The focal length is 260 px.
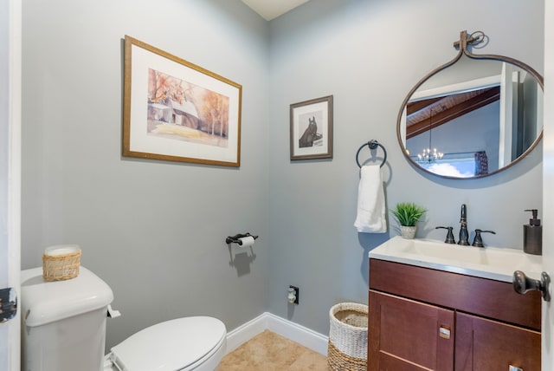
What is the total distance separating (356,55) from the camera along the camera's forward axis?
1.77 meters

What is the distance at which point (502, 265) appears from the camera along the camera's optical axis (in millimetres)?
1232

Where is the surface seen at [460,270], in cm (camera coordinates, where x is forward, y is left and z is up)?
(102, -71, -33)

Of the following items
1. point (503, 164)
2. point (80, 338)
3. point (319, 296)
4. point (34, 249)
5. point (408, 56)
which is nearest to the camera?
point (80, 338)

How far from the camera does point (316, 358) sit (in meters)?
1.82

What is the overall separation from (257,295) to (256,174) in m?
0.97

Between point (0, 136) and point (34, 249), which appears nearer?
point (0, 136)

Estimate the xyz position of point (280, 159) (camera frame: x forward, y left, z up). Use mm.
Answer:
(2135, -25, 214)

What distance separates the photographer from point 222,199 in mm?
1843

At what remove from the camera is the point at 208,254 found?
1.75 meters

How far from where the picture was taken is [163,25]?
1493 mm

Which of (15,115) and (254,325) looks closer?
(15,115)

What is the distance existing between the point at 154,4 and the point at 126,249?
4.36 feet

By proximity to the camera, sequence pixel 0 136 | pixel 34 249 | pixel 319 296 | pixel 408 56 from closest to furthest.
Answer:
1. pixel 0 136
2. pixel 34 249
3. pixel 408 56
4. pixel 319 296

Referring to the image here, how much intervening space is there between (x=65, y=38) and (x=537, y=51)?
217 centimetres

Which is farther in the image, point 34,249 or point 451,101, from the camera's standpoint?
point 451,101

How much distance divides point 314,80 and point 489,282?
1579 mm

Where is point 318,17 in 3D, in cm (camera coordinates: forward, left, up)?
(193, -30, 123)

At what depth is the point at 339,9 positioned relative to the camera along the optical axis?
184 centimetres

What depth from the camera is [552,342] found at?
608 millimetres

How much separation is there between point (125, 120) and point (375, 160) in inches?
57.4

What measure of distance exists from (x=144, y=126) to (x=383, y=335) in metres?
1.58

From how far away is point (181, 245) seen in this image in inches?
63.1
